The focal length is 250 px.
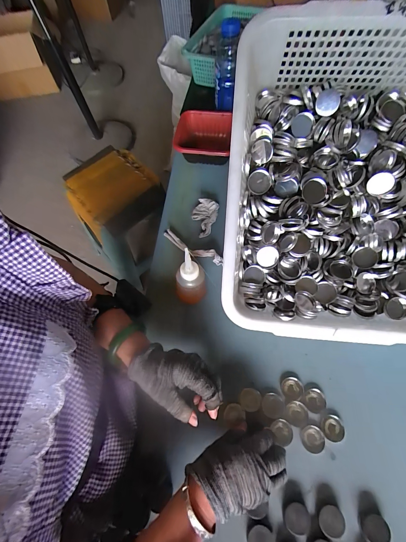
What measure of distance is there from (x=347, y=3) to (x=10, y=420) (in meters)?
0.568

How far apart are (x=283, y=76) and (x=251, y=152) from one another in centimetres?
13.4

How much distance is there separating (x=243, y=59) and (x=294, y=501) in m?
0.617

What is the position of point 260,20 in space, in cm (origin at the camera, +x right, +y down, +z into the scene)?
(7.2, -31.6, 31.5)

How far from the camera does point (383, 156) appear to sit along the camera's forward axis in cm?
38.7

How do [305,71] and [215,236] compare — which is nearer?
[305,71]

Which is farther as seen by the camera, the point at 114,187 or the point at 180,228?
the point at 114,187

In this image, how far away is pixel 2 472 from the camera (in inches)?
7.47

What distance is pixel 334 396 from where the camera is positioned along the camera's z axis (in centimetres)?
39.8

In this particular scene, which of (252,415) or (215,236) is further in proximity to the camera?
(215,236)

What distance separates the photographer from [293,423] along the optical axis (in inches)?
15.03

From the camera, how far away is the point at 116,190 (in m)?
0.890

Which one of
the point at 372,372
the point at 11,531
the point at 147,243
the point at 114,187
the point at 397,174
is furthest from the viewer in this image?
the point at 147,243

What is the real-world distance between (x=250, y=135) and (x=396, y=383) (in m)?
0.454

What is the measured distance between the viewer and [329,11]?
0.311 meters

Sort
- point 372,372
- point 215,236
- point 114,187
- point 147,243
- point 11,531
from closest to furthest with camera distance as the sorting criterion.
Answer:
point 11,531
point 372,372
point 215,236
point 114,187
point 147,243

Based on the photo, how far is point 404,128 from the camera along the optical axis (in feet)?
1.165

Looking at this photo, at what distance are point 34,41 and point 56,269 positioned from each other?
2.545 m

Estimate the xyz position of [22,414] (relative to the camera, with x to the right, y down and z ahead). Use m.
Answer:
(-0.149, 0.119, 0.207)

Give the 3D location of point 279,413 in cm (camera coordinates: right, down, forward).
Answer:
(11.9, 22.2, 38.8)

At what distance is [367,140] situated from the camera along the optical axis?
1.193 ft

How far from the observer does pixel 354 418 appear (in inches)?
15.19

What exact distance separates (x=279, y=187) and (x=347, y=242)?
0.480 feet
